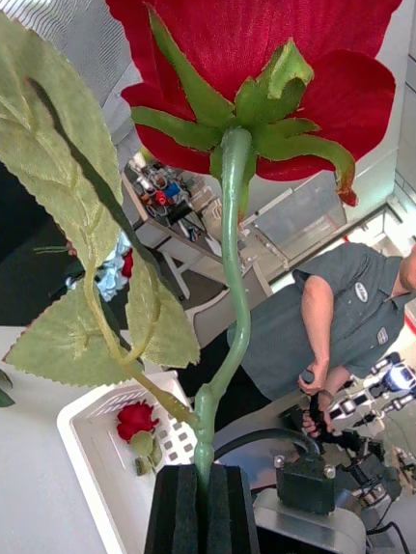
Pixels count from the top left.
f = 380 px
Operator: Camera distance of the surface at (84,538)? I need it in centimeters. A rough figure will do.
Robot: I'd estimate 55cm.
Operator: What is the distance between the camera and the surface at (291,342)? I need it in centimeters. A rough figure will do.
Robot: 133cm or so.
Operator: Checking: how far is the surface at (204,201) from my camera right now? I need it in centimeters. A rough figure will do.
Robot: Its depth is about 297cm.
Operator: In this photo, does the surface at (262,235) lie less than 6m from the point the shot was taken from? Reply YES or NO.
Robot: YES
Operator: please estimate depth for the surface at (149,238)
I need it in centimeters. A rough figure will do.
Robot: It's roughly 347cm from the lens.
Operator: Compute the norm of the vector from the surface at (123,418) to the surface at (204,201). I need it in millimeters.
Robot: Best guess: 2401mm.
